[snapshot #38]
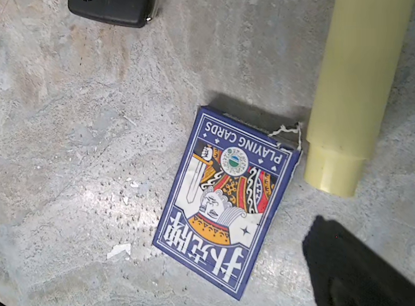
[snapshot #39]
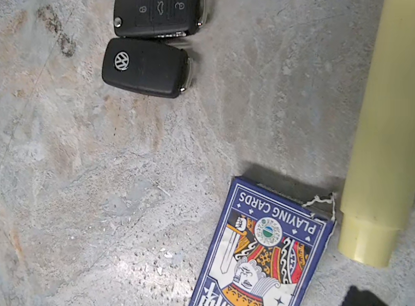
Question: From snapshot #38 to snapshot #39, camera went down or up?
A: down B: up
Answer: B: up

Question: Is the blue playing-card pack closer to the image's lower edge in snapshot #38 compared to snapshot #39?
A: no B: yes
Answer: A: no

